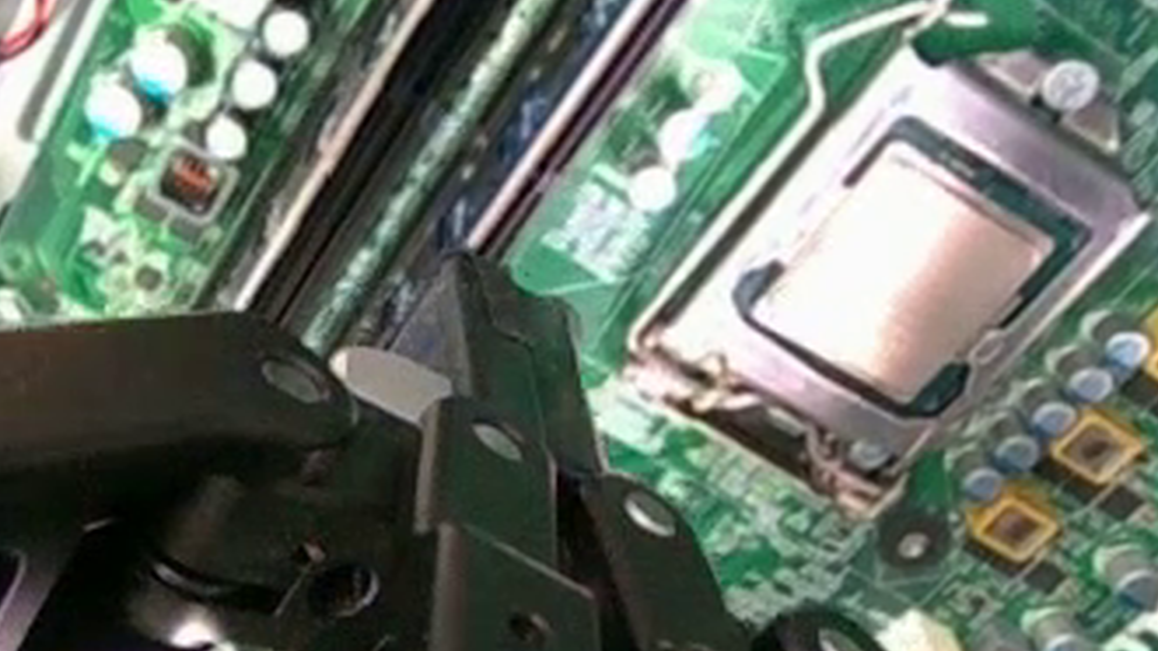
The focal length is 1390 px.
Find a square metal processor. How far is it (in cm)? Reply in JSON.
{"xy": [911, 267], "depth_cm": 20.1}
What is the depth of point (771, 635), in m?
0.119
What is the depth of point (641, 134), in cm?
19.9
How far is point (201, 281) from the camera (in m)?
0.217
